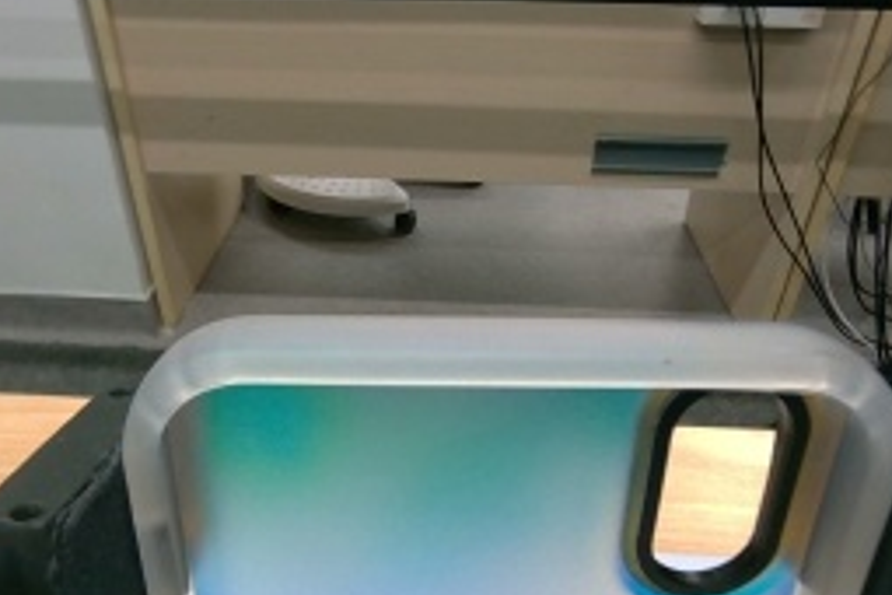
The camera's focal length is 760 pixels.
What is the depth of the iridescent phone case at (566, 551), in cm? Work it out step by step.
Real size ≈ 7.1 cm
Edges: (145, 551), (872, 551)
Size in pixels = 872 - 145 = 727 px
Distance = focal length × real size / size in pixels = 760 × 7.1 / 727 = 7.4 cm
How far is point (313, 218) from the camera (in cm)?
193.9
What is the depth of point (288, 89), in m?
1.243
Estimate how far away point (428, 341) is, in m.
0.062
